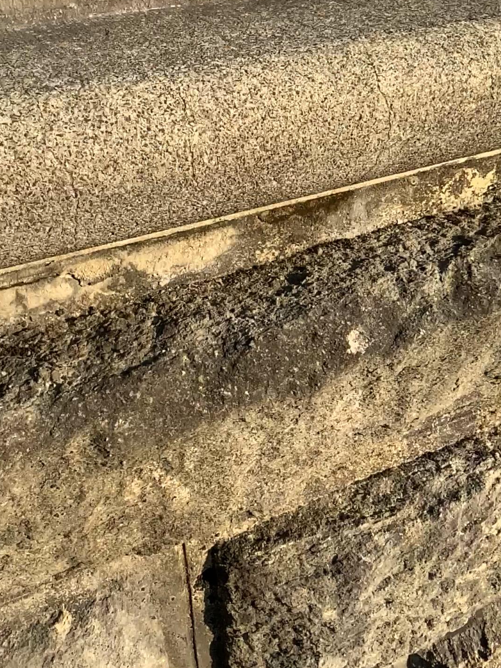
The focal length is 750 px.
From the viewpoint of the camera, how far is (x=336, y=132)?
2.28 feet

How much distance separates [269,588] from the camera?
109 centimetres

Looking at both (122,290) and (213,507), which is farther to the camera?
(213,507)

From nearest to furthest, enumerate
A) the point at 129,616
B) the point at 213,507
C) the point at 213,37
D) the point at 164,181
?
1. the point at 164,181
2. the point at 213,37
3. the point at 213,507
4. the point at 129,616

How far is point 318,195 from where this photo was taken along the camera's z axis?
0.87 m

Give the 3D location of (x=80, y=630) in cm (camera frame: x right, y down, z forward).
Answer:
(-22, 38, 98)

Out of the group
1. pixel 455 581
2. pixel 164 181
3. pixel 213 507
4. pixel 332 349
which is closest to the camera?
pixel 164 181

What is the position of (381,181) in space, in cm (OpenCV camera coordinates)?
(16, -19, 92)

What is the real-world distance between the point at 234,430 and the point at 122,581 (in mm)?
351

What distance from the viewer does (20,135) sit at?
1.89ft

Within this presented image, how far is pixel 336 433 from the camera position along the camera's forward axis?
0.92 m

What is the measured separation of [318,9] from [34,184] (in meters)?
0.42

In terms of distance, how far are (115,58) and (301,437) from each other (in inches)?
18.3

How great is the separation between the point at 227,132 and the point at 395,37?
8.6 inches

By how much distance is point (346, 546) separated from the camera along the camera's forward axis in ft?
3.59

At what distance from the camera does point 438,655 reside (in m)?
1.49

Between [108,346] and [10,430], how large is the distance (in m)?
0.13

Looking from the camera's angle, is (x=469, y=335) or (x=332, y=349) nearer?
(x=332, y=349)

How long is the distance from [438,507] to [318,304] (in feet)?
1.69

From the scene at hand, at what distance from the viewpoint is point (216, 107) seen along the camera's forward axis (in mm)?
638

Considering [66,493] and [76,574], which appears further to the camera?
[76,574]

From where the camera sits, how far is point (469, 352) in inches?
38.6

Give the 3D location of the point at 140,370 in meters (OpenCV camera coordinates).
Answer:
(-0.11, 0.04, 0.73)
